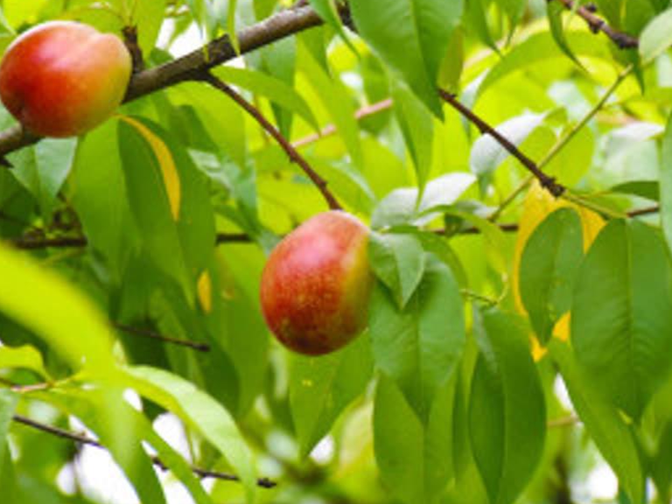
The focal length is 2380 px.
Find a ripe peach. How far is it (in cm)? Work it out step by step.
Position in the image: (318, 283)
Edge pixels: (300, 353), (339, 212)
Apparent size = sqrt((339 - 300)**2 + (353 - 212)**2) = 146 px
Actual size ~ 6.2 cm
Distance from the camera = focal length * actual size / apparent size = 2380 * 6.2 / 146 = 101.1 cm
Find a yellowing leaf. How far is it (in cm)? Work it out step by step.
Position in the image: (528, 227)
Edge pixels: (535, 356), (552, 194)
Apparent size = sqrt((552 - 535)**2 + (356 - 194)**2) = 163 px
Actual size ~ 7.3 cm
Distance from the camera = focal length * actual size / apparent size = 2380 * 7.3 / 163 = 106.6 cm
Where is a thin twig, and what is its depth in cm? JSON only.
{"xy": [73, 436], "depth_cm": 100.9}
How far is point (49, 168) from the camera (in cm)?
108.4
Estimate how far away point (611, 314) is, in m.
0.969
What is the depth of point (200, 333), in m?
1.207
